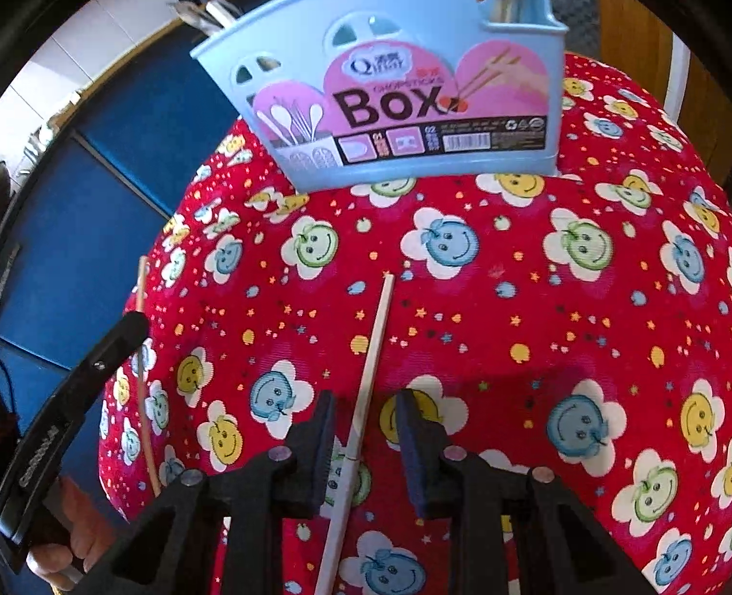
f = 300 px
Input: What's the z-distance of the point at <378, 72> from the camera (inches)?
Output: 4.3 inches
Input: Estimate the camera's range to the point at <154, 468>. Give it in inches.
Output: 5.5 inches
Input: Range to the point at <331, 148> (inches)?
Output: 6.3 inches
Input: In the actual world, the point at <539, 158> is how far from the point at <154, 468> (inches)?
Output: 12.6 inches
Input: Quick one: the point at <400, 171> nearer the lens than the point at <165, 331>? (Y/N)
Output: Y
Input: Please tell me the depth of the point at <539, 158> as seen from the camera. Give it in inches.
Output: 5.5 inches
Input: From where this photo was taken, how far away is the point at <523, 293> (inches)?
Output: 4.8 inches
